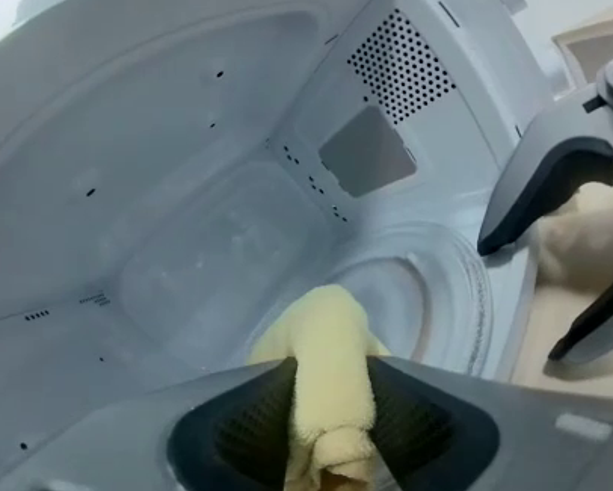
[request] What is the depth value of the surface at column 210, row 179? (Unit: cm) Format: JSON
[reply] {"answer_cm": 26.6}
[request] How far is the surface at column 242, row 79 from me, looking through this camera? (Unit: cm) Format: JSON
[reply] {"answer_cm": 14.8}
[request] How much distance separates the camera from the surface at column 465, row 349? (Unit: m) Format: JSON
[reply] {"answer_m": 0.090}
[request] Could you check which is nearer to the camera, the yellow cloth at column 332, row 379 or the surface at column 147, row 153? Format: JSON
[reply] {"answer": "yellow cloth at column 332, row 379"}
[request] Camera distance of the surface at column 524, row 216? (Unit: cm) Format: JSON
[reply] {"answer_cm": 9.4}
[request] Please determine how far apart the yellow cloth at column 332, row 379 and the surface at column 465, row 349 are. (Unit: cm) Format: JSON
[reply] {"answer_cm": 6.8}
